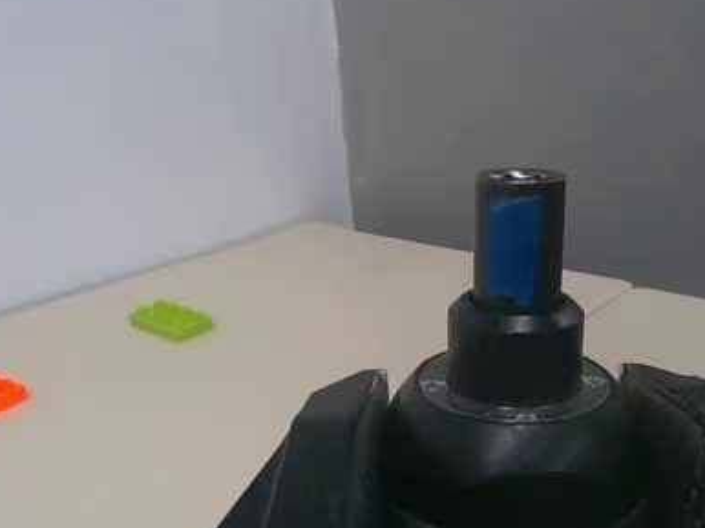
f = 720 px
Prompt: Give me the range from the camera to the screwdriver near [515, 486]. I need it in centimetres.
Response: 7.5 centimeters

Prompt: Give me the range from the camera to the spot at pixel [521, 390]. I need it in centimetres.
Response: 8.1 centimeters

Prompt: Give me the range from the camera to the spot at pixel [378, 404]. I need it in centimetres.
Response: 9.0 centimeters

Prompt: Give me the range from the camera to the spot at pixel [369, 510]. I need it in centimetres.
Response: 7.5 centimeters

